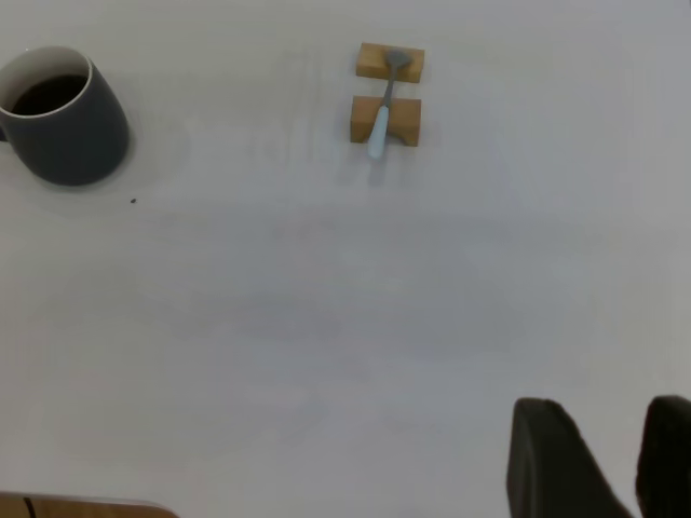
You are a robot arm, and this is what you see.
**Between the spot at pixel (173, 190) and the spoon at (383, 109), what's the distance? (Unit: m)
Write "N/A" for anything that's not in the picture.**
The spoon at (383, 109) lies at a distance from the spot at pixel (173, 190) of about 0.194 m.

**What's the z-distance of the spot at pixel (551, 148) from the camera? (Unit: m)**
Seen from the camera, the spot at pixel (551, 148) lies at a depth of 0.577 m.

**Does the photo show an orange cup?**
Nope.

**Give the depth of the cup relative to the camera. (Unit: m)
Write "N/A" for anything that's not in the picture.**
Looking through the camera, the cup is about 0.508 m away.

**Which object has the greater depth, the spot at pixel (395, 490) or the spot at pixel (400, 114)?**
Out of the spot at pixel (395, 490) and the spot at pixel (400, 114), the one further from the camera is the spot at pixel (400, 114).

